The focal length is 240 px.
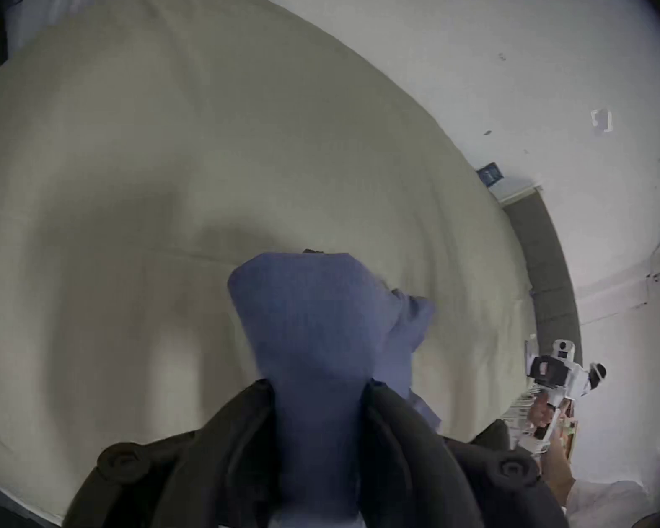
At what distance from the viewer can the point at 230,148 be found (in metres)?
0.20

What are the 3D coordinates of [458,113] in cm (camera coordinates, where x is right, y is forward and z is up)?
(61.9, 89.0, 72.4)

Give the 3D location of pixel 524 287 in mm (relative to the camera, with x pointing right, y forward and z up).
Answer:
(1041, 990, -114)

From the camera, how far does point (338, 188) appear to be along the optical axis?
27.4cm

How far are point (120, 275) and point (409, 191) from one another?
1.365 ft

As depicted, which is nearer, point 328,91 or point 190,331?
point 190,331

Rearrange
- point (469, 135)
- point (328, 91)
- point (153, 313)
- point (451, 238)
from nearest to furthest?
1. point (153, 313)
2. point (328, 91)
3. point (451, 238)
4. point (469, 135)

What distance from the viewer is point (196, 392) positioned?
0.400 ft

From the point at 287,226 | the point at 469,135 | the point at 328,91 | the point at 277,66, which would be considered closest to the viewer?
the point at 287,226

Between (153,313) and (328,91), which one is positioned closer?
(153,313)

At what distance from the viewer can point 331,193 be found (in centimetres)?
26.3

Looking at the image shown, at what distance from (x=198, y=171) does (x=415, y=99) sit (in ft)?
3.52

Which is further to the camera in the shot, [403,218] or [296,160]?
[403,218]

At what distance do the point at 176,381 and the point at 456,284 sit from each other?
44.4 centimetres

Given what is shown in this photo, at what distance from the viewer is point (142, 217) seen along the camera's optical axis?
0.437ft

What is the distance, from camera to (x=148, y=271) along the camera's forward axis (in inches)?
5.01

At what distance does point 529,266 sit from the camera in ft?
3.59

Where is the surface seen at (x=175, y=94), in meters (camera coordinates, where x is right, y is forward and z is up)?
(-0.157, 0.171, 0.179)

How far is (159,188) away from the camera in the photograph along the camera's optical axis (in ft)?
0.48

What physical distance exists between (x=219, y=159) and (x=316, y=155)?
0.12 metres

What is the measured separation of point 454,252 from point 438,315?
0.17 metres

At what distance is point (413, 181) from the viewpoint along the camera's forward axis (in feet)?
1.39

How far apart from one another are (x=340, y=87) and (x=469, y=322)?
0.53 metres
